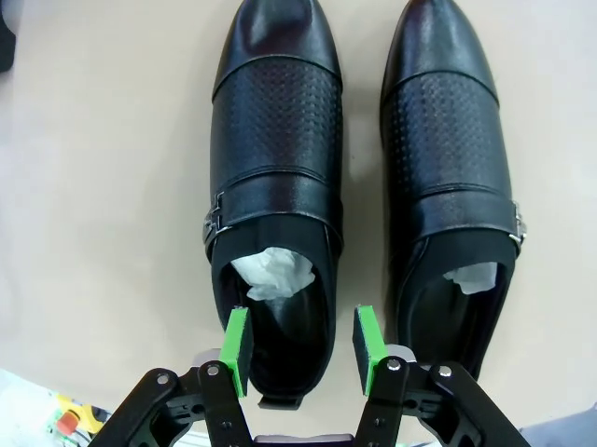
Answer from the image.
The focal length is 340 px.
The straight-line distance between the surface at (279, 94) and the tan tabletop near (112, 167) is 162 mm.
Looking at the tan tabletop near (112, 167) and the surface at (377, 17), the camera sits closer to the surface at (377, 17).
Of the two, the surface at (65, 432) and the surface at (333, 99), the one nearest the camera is the surface at (333, 99).
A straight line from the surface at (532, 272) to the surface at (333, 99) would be 227 mm long.
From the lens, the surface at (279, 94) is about 179 mm away.
